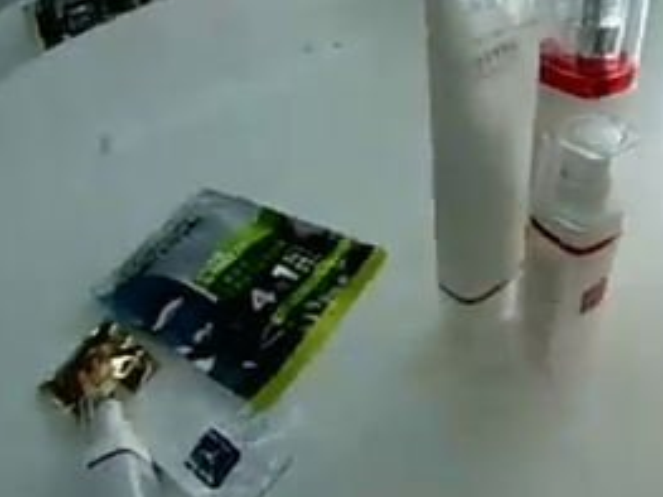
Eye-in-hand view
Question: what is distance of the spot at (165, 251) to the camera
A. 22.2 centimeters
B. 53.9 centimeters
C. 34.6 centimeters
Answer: C. 34.6 centimeters

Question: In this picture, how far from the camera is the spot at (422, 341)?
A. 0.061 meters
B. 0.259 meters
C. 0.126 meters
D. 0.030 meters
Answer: B. 0.259 meters

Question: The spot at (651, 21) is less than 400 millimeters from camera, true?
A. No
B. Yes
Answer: A. No

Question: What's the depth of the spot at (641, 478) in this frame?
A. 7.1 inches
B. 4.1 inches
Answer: A. 7.1 inches

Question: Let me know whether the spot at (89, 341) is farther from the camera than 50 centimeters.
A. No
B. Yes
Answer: A. No

